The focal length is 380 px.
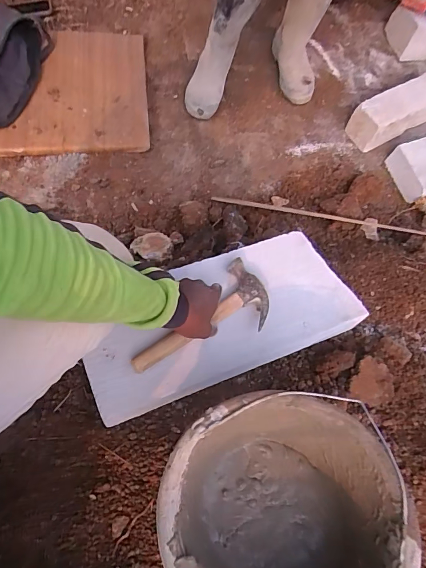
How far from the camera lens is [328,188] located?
111.3 cm

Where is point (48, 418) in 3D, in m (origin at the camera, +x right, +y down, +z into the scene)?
(-0.271, 0.221, 0.593)

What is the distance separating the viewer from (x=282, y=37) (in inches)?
48.46

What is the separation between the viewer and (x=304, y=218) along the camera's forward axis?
1040 mm

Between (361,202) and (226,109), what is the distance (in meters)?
0.477

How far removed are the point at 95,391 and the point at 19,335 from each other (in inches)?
7.78

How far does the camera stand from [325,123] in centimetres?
123.2

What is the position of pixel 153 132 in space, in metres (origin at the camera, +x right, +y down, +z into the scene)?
(-0.178, -0.443, 1.157)

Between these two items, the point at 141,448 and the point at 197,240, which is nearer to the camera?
the point at 141,448

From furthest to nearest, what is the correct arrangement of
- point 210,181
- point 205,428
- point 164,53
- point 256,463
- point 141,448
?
point 164,53
point 210,181
point 141,448
point 256,463
point 205,428

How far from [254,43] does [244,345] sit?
1.119m

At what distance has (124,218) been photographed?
100.2 cm

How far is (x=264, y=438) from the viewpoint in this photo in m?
0.499

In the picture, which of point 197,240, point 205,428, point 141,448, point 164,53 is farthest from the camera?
point 164,53

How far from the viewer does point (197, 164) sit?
3.591 ft

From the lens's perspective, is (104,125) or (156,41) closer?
(104,125)

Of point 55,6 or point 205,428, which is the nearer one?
point 205,428

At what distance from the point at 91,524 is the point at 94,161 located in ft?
2.964

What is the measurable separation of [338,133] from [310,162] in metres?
0.152

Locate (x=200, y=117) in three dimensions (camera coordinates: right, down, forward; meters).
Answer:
(-0.040, -0.474, 1.146)

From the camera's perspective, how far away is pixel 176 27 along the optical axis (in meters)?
1.341

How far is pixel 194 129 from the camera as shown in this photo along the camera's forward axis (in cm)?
114.5

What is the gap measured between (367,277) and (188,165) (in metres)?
0.557
